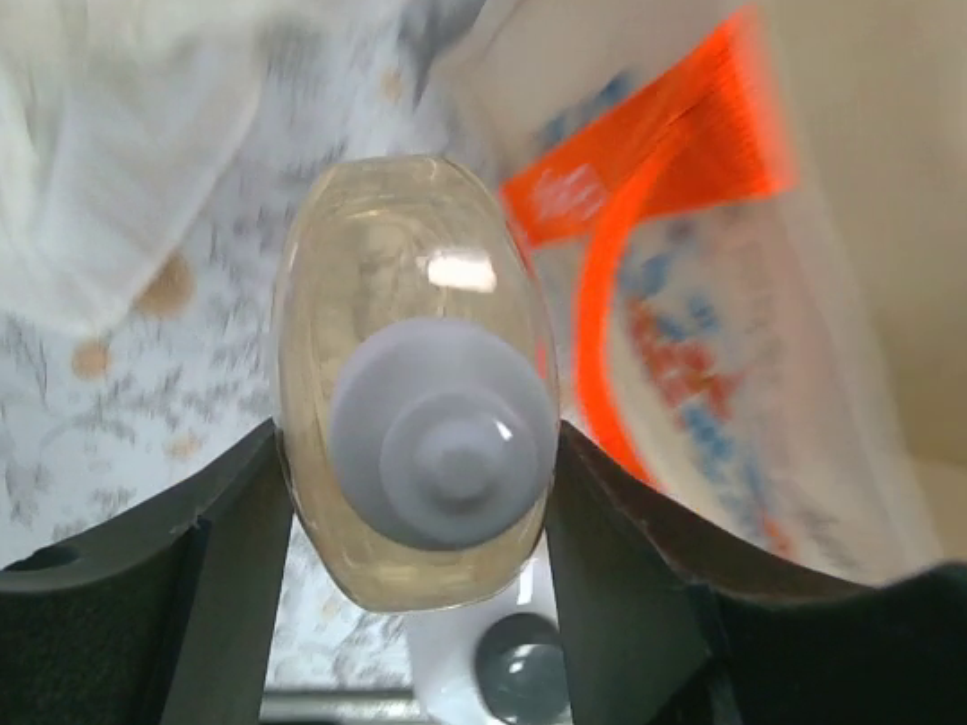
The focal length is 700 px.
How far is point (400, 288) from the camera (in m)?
0.134
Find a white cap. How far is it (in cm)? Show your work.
Pixel: (445, 417)
Opposite edges: (443, 318), (443, 550)
Size in the image = 550 - 318 = 232 px
Actual size ~ 3.9 cm
Distance = focal length * actual size / size in the image = 700 * 3.9 / 232 = 11.8 cm
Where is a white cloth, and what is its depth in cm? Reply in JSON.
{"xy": [58, 67], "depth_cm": 33.3}
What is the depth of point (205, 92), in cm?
34.9
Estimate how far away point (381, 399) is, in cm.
11.7
